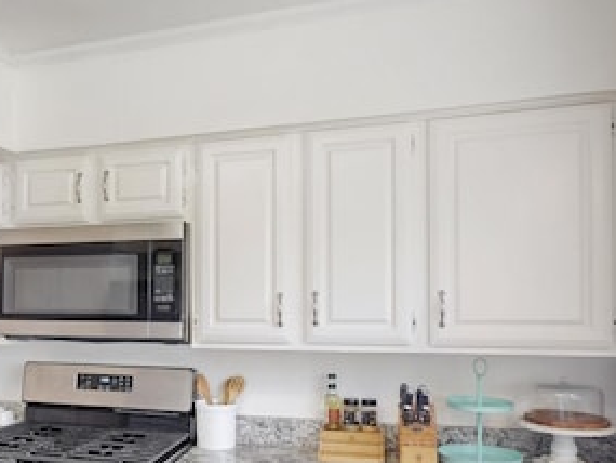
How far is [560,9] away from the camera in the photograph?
183cm

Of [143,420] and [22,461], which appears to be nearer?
[22,461]

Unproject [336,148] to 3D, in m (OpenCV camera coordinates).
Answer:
(0.09, -0.27, 1.96)

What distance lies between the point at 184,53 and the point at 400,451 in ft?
5.34

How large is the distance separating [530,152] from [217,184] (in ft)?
3.51

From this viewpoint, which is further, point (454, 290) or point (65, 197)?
point (65, 197)

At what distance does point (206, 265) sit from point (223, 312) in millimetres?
190

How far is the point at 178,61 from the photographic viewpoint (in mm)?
2107

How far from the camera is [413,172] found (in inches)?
74.7

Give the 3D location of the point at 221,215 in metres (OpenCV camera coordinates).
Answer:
(-0.33, -0.05, 2.02)

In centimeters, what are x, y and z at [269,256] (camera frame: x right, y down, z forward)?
(-15, 10, 197)

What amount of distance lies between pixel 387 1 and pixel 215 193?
2.86 ft

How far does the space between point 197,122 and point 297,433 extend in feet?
4.13

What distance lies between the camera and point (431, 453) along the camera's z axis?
1758 millimetres

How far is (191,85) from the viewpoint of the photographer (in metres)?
2.08

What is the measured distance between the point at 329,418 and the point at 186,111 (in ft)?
4.13

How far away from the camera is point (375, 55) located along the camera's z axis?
6.38 feet

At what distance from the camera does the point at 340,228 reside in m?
1.91

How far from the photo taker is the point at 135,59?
7.08 feet

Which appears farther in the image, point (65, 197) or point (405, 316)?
point (65, 197)

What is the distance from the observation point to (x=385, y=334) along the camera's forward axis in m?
1.83
